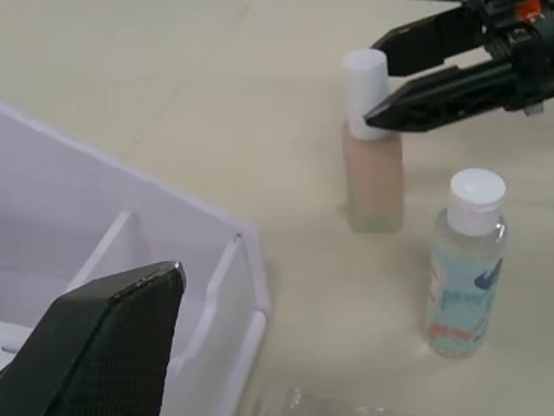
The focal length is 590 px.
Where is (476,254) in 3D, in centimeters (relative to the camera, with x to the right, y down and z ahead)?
(8.7, 2.0, 25.1)

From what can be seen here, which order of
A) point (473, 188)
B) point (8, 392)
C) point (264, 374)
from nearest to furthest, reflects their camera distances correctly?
point (8, 392) < point (473, 188) < point (264, 374)

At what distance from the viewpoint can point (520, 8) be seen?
277mm

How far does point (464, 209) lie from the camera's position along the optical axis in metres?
0.242

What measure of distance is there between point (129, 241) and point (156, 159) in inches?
7.11

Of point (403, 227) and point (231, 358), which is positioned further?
point (403, 227)

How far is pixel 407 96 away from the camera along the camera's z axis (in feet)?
0.957

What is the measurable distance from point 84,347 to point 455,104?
25.5cm

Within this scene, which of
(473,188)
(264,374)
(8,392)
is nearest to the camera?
(8,392)

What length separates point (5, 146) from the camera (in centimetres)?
28.2

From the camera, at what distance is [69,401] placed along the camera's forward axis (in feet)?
0.209

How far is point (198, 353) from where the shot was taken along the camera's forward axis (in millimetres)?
246

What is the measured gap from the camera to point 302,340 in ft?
1.031

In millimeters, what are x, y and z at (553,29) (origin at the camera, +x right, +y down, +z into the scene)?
(130, -85, 270)

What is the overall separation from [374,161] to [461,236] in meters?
0.096

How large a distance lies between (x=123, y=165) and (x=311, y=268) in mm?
132

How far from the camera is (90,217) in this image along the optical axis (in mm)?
294

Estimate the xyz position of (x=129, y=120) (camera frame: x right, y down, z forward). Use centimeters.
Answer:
(-12.1, -7.2, 50.7)

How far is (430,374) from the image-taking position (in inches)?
11.37

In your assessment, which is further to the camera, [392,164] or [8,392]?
[392,164]

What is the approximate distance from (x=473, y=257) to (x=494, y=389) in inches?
2.96

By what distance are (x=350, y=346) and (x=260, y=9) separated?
1.513 ft
